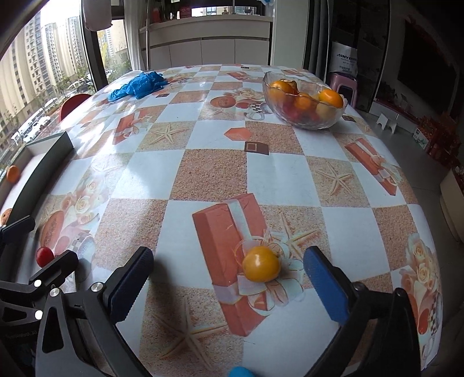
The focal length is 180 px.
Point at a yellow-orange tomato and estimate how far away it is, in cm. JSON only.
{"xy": [262, 264], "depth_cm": 9.1}
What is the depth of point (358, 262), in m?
0.104
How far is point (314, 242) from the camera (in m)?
0.118
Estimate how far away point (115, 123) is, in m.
0.238
